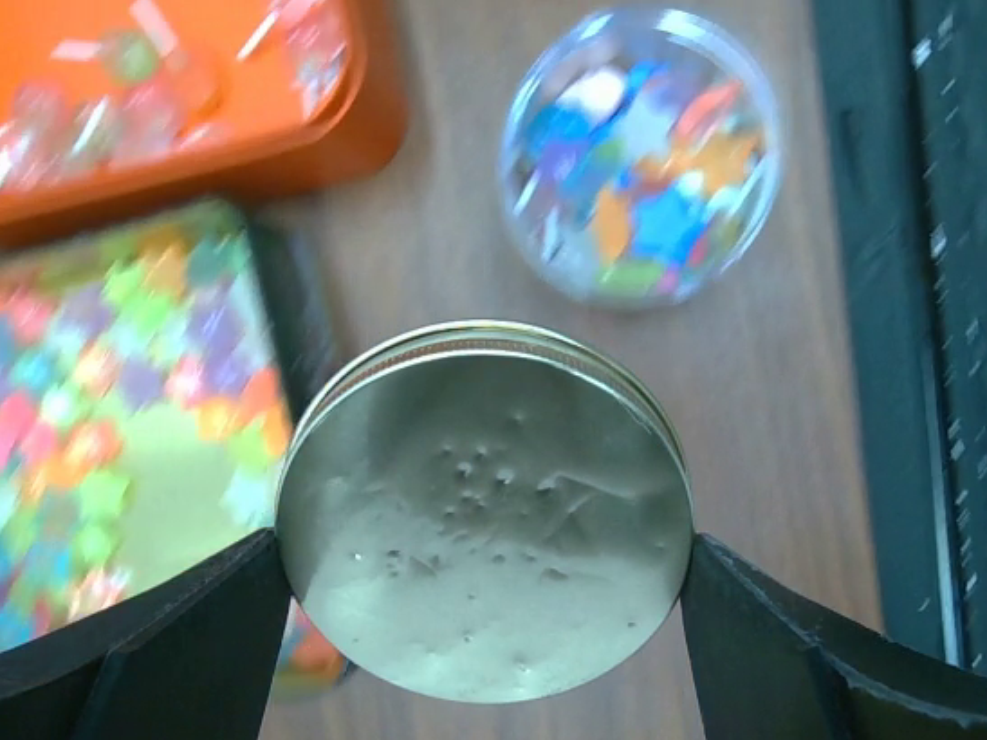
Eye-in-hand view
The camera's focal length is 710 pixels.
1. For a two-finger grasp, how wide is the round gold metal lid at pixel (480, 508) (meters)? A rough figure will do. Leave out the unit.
0.08
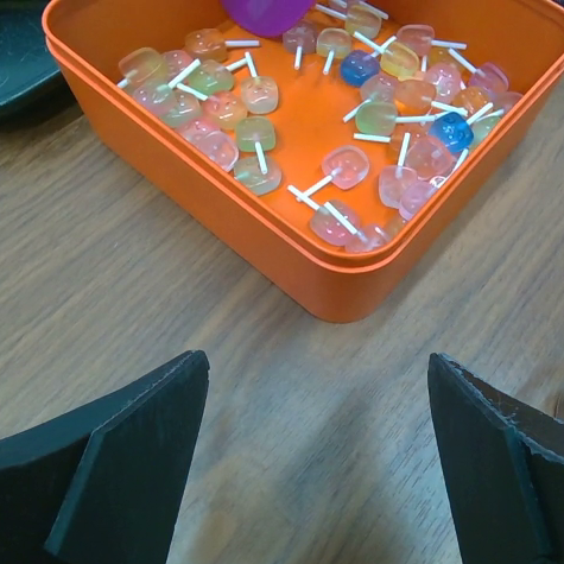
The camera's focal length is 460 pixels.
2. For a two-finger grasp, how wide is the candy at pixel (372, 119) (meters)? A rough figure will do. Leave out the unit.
0.02
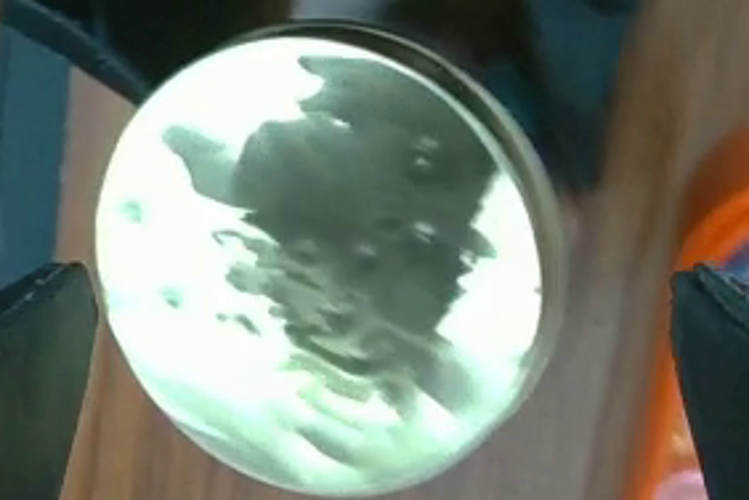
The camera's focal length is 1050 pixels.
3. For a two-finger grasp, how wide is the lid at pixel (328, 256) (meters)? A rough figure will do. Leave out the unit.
0.08
